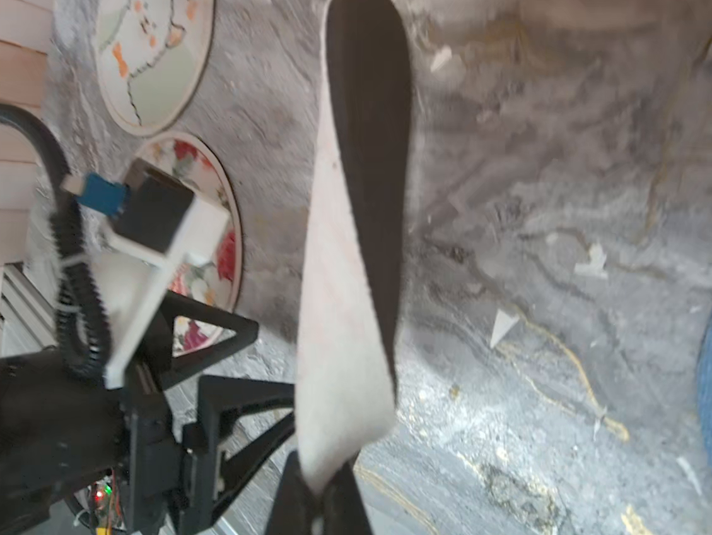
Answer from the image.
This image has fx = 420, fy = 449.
1. distance camera the spot at (x=46, y=372)
Measure in meters. Answer in JSON.
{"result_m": 0.173}
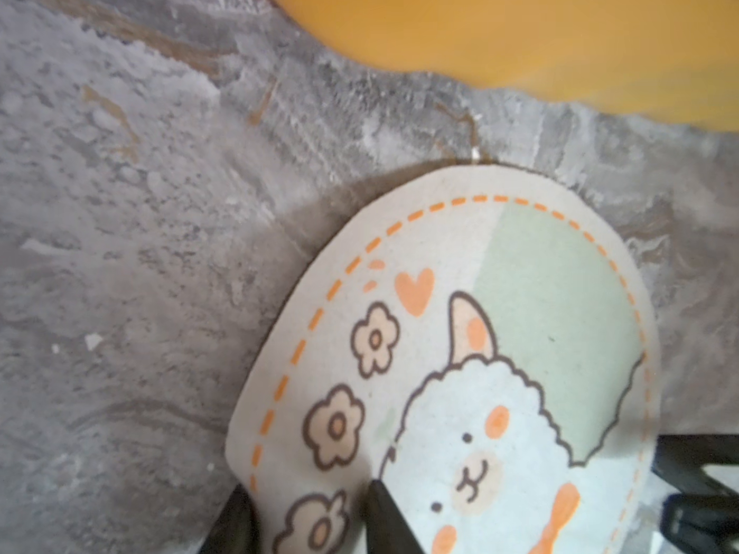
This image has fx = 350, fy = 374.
2. distance camera the spot at (x=211, y=400)
Measure in meters. Answer in JSON.
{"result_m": 0.082}
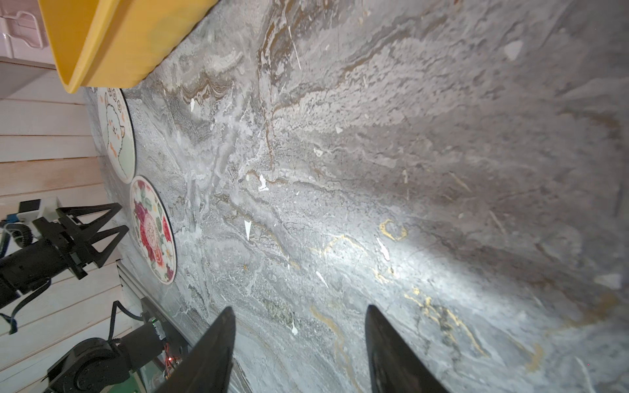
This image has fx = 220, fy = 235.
3. distance camera the spot at (x=102, y=78)
Measure in meters. Answer in JSON.
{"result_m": 0.227}
